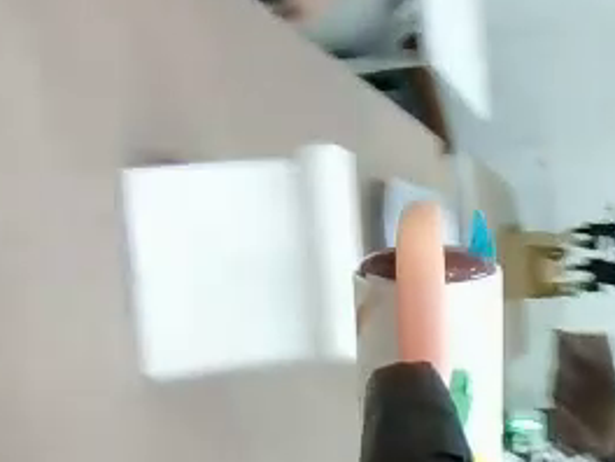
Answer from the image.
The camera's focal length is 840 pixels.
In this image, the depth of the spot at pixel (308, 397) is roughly 619 millimetres.
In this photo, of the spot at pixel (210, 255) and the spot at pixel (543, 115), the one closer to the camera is the spot at pixel (210, 255).
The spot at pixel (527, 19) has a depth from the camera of 4091 millimetres.
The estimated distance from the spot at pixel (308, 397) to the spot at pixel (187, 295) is 233 millimetres.
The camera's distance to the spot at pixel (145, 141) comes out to 434 millimetres.
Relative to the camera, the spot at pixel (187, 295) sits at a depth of 415 millimetres.
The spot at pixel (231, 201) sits 424 millimetres from the camera.
